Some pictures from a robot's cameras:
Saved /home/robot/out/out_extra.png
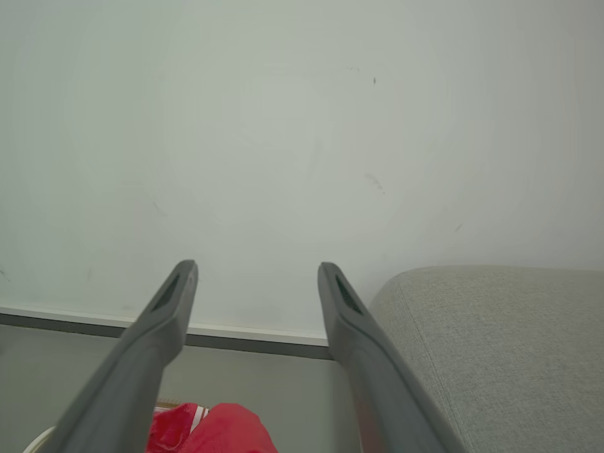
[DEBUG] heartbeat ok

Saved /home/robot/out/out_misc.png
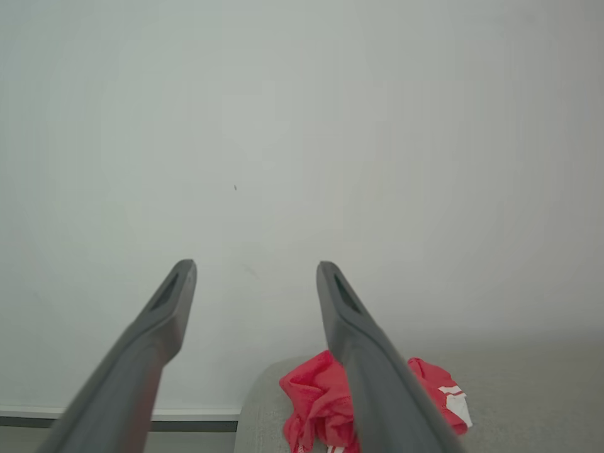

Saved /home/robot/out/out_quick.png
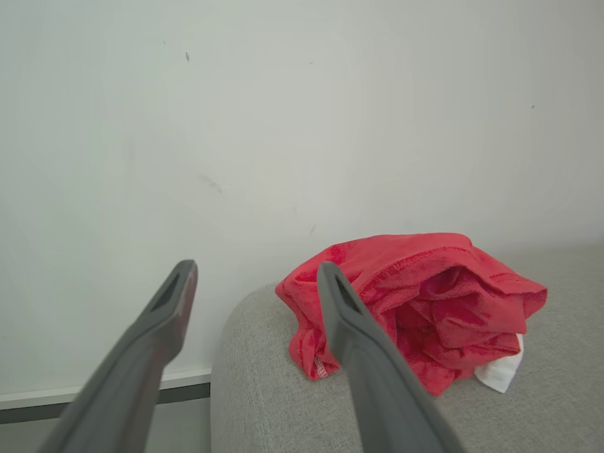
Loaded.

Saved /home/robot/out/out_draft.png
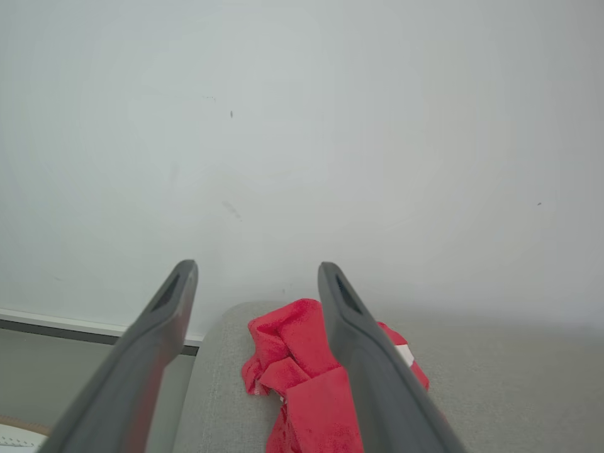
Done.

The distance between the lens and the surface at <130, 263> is 58.4cm.
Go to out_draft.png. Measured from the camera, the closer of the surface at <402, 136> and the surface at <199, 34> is the surface at <199, 34>.
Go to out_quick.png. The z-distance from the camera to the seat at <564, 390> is 22.0cm.
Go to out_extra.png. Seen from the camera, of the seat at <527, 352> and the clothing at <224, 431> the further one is the clothing.
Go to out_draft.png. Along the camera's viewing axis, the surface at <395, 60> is 44.5cm out.
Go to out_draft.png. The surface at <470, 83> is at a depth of 46.6cm.
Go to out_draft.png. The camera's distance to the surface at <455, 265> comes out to 63.1cm.
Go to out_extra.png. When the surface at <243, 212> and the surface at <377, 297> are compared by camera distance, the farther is the surface at <243, 212>.
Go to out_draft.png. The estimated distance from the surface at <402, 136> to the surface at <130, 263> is 55.5cm.
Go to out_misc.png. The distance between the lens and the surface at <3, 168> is 48.6cm.
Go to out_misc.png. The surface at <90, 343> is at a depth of 59.7cm.
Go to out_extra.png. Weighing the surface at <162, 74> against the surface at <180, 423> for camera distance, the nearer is the surface at <180, 423>.
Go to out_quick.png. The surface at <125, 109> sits 37.5cm from the camera.
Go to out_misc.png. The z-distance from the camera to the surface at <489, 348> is 61.8cm.
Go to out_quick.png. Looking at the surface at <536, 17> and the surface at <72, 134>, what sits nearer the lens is the surface at <72, 134>.
